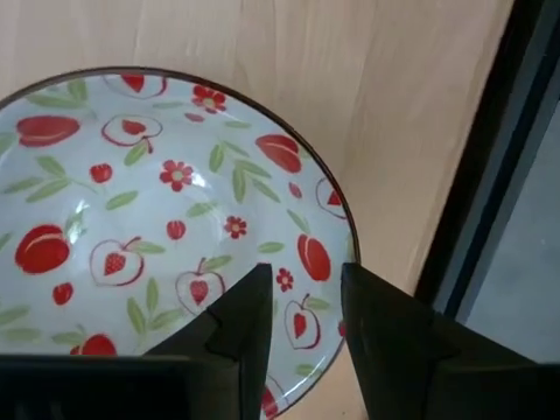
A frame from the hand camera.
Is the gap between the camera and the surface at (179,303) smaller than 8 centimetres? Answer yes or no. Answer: No.
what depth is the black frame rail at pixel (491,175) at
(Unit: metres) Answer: About 0.157 metres.
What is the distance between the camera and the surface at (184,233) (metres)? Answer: About 0.151 metres.
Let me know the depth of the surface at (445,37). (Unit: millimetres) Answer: About 144 millimetres.
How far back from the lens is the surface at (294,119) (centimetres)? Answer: About 14.9 centimetres.
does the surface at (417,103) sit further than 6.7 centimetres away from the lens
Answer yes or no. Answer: Yes.
